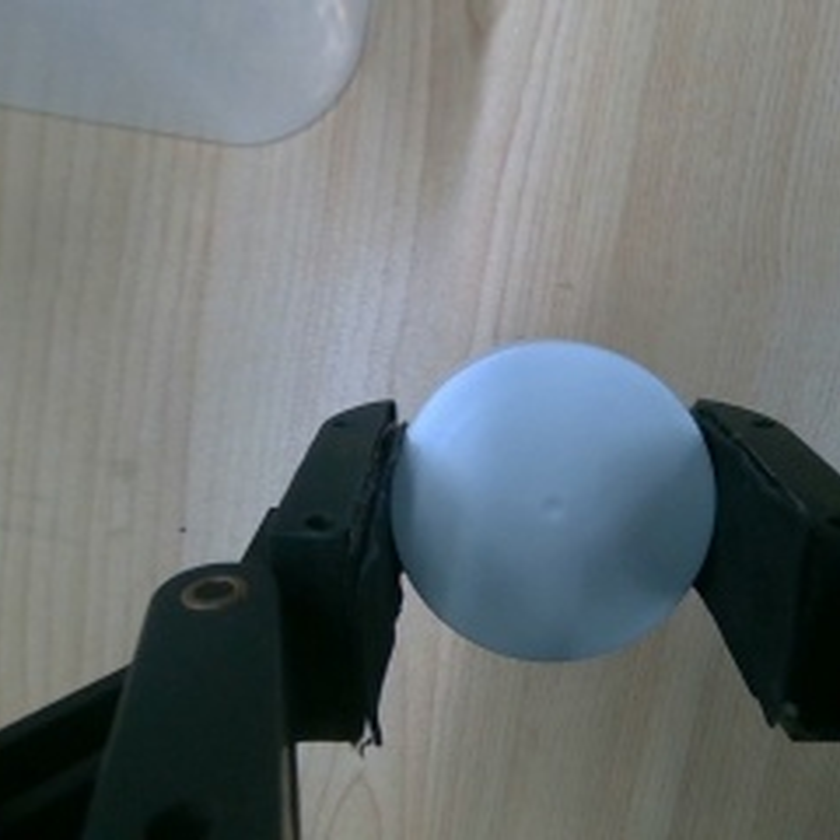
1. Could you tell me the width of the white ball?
3.5 centimeters.
